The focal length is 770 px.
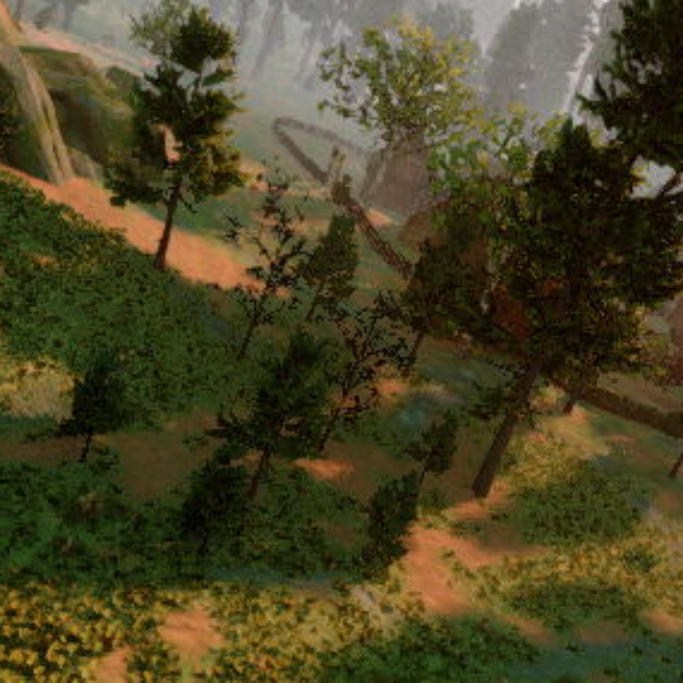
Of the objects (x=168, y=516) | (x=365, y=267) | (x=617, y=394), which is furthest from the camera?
(x=365, y=267)

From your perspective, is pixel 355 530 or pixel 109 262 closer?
pixel 355 530

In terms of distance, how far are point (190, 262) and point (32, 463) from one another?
2065 cm

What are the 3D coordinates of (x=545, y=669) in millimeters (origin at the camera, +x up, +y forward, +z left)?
(-10072, 23775, -6276)

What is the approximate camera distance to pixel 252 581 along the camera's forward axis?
20.5m

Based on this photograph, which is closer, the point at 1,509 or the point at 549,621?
the point at 1,509

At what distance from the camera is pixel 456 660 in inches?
878

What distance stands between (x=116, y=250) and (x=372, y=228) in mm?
28977

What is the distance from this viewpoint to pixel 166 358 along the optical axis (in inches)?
1201

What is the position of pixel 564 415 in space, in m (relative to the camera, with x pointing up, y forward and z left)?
(-4.00, 41.67, -12.15)

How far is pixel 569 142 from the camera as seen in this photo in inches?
1033

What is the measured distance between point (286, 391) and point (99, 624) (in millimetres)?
9237

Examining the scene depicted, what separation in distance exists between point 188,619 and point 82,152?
3507 centimetres

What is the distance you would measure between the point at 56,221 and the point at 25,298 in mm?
6790

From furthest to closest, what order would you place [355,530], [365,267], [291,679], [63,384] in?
1. [365,267]
2. [355,530]
3. [63,384]
4. [291,679]

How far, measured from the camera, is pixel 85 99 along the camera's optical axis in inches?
1787

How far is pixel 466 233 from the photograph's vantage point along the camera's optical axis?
120 ft

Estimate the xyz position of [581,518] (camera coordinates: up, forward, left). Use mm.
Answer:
(-7716, 33579, -10489)

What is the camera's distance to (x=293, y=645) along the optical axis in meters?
19.0

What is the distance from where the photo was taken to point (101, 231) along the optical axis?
36.1m

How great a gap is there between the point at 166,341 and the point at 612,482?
2170 centimetres

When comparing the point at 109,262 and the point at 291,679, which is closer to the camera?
the point at 291,679

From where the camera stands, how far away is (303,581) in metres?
22.4
